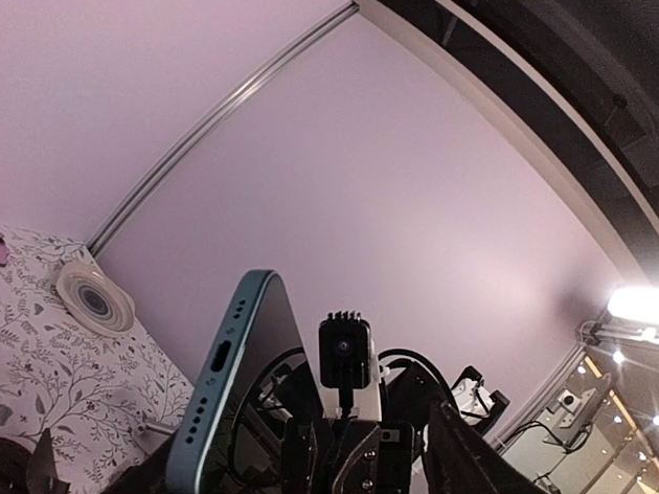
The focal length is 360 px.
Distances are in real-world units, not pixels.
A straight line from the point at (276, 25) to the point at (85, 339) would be 76.2 centimeters long.
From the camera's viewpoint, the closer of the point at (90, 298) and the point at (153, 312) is the point at (90, 298).
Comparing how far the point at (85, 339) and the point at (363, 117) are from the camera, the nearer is the point at (85, 339).
